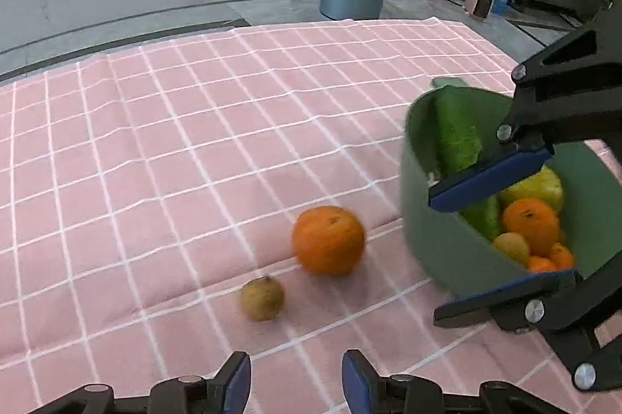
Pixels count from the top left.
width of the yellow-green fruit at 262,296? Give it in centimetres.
~2.5 centimetres
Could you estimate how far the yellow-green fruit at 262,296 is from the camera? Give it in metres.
~0.236 metres
